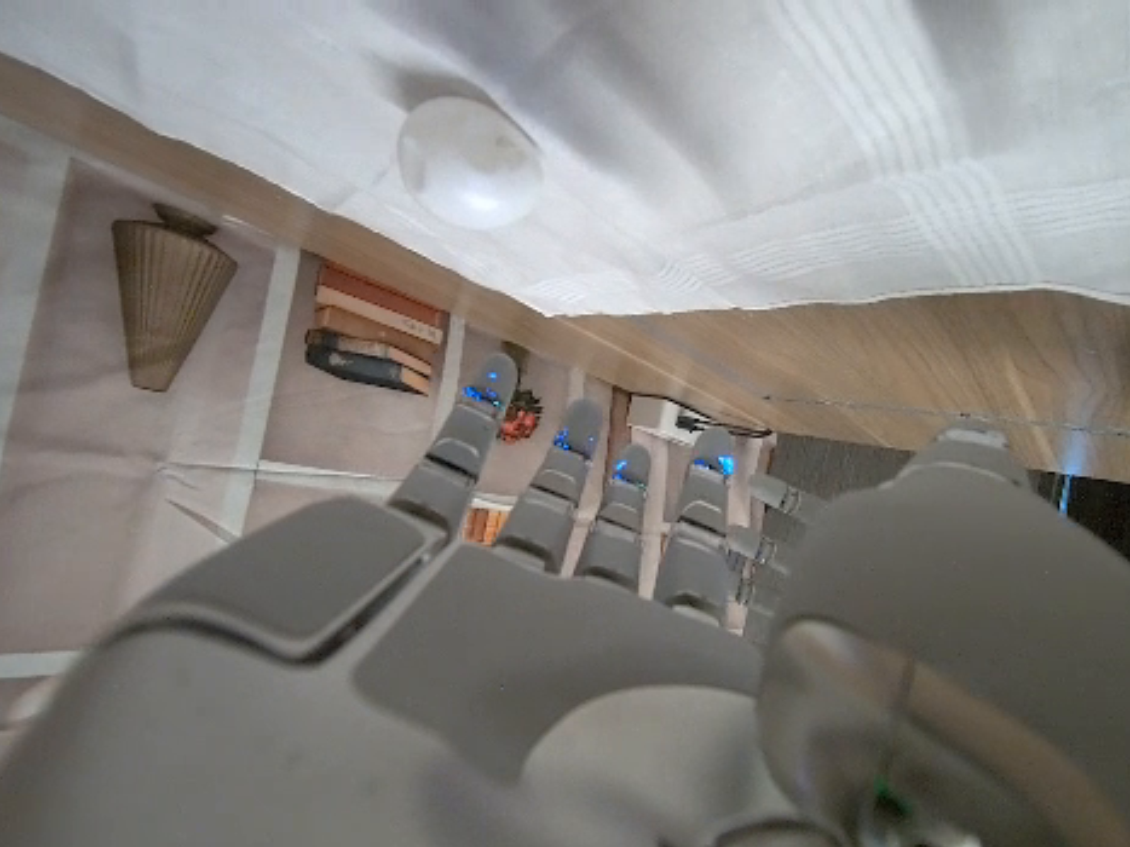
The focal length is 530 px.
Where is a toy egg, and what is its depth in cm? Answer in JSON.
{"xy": [473, 158], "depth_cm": 19.8}
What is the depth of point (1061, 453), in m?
0.479
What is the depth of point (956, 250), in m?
0.216
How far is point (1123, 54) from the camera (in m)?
0.122
